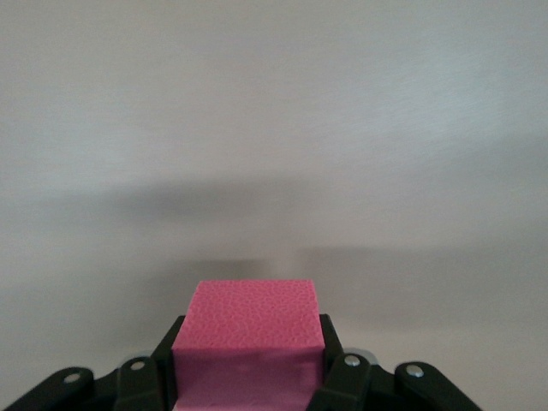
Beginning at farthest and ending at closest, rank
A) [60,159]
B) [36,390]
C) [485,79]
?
[60,159], [485,79], [36,390]

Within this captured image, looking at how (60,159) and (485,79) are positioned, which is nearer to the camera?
(485,79)

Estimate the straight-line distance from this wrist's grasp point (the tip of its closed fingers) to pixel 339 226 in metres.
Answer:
0.118

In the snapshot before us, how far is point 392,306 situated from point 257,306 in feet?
0.507

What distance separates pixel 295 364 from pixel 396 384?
3.5 centimetres

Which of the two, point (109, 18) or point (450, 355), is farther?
point (450, 355)

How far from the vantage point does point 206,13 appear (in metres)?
0.239

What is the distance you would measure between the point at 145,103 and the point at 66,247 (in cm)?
13.7

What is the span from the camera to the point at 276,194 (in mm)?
255

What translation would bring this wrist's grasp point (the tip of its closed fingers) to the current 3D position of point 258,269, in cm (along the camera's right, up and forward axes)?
(-0.3, 1.0, 10.1)

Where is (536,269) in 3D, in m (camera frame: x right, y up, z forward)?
(0.198, -0.048, 0.250)

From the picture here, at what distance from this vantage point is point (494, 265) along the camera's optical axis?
0.826 feet

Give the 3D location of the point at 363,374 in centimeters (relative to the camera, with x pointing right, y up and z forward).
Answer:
(2.8, -5.4, 10.6)

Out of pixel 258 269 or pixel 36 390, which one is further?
pixel 258 269

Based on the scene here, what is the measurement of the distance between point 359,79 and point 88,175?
0.727ft

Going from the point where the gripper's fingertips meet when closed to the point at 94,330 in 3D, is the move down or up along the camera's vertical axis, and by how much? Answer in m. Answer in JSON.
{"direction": "down", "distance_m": 0.046}

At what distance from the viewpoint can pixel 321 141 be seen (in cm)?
24.7

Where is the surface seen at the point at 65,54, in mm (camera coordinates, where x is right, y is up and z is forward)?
(-160, 116, 250)

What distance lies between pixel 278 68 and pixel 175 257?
6.58 inches

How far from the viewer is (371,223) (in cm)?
25.4

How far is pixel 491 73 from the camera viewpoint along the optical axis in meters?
0.232

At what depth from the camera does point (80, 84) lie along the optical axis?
0.253 m

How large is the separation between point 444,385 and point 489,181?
0.638 ft

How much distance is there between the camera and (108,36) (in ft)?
0.807

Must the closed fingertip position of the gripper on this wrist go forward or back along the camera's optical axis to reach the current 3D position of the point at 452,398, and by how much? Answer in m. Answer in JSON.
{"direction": "back", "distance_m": 0.072}

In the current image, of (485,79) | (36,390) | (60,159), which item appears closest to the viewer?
(36,390)

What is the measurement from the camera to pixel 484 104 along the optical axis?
0.236m
